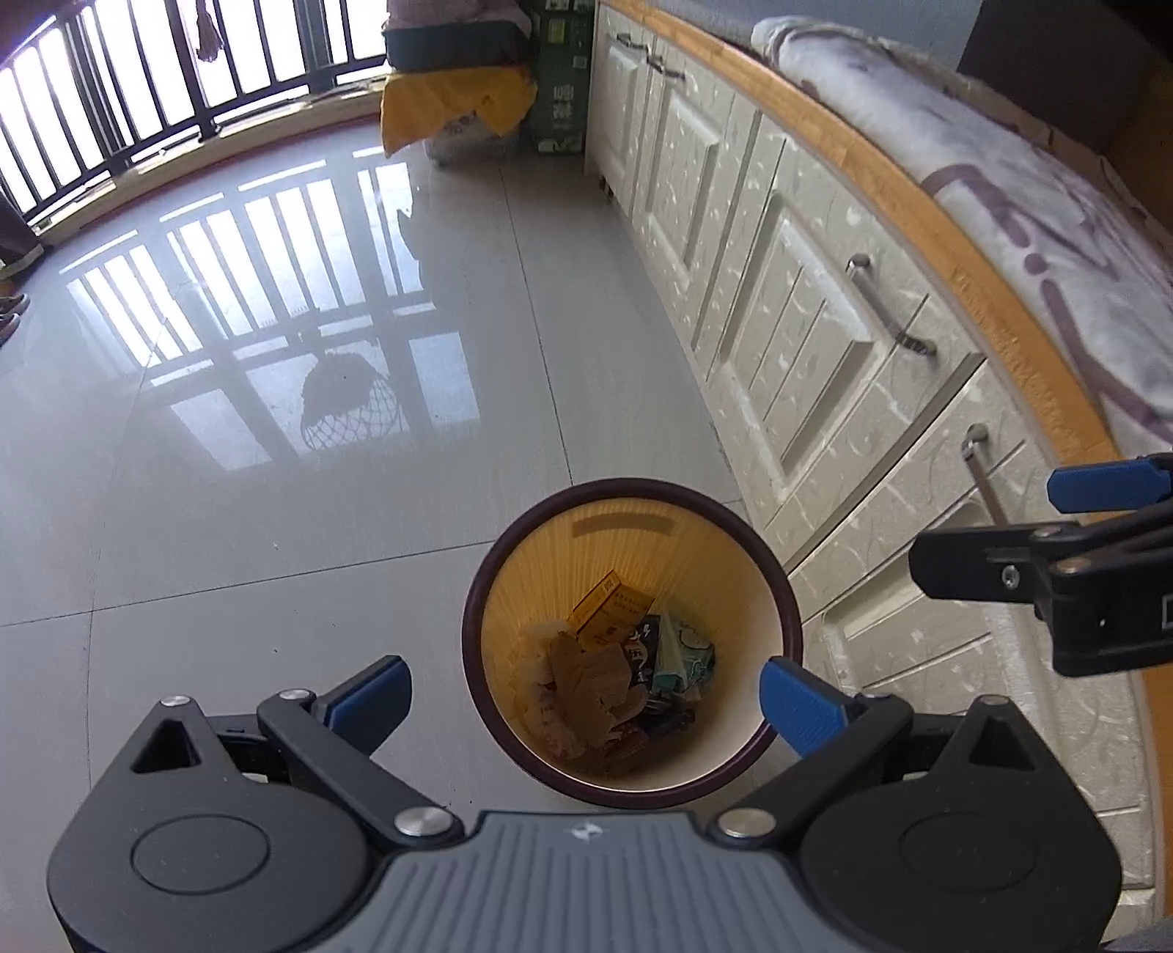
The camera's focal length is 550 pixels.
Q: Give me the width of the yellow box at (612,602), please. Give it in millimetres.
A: 78 millimetres.
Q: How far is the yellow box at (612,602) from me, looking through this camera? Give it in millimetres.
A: 548 millimetres.
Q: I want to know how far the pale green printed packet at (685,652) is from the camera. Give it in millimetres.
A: 512 millimetres.
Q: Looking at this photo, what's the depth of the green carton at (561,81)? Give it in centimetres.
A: 91.9 centimetres.
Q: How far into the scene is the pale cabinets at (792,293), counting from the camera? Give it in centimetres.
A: 46.2 centimetres.
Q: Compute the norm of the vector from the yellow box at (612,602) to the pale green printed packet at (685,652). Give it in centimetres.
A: 9.0 centimetres.
